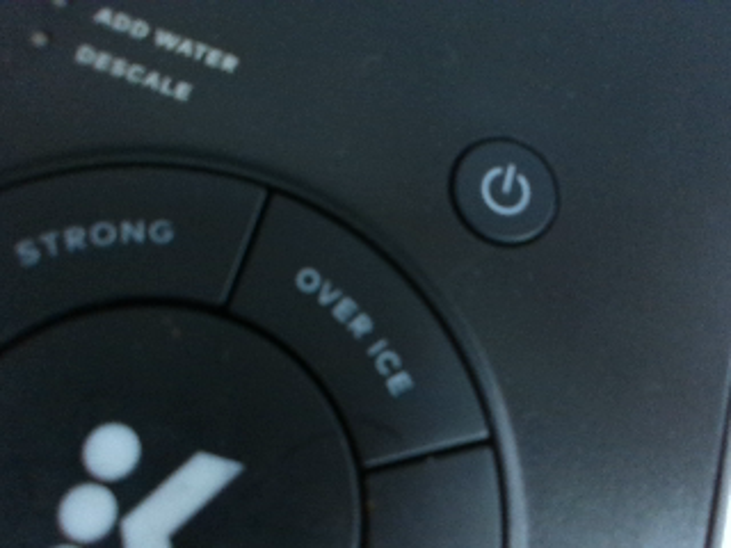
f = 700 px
How far do you reckon the surface at (496, 163) is from the surface at (629, 190) (m)? Answer: 0.016 meters
If you measured straight from the surface at (218, 400) to the surface at (222, 487) with a ruler, what would you get (m)? Answer: 0.008 meters
Please verify whether the lens is less than 0.04 meters from the surface at (263, 428). Answer: nope
Depth of the surface at (218, 400) from the viewer (m)? Answer: 0.064 meters
The surface at (489, 464) is how far from the surface at (432, 368) (m)? Answer: 0.011 meters
Let me know the depth of the surface at (432, 368). Measure in m. Answer: 0.069 meters
